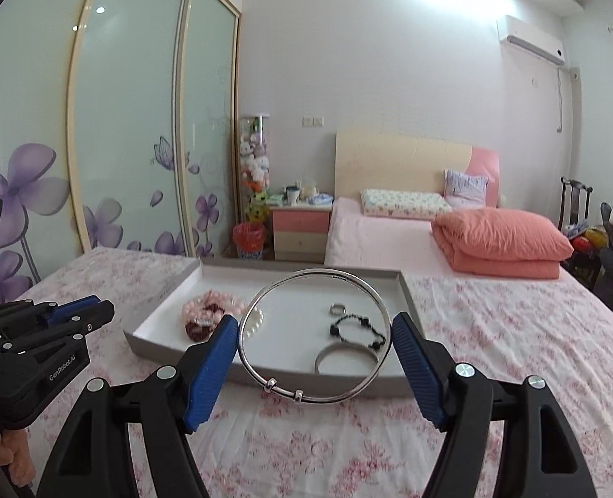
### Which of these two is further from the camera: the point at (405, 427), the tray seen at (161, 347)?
the tray seen at (161, 347)

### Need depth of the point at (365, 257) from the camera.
123.4 cm

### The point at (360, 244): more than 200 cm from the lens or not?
no

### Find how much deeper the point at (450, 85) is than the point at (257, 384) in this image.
153.1 cm

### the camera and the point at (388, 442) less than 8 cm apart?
no

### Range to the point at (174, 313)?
33.7 cm

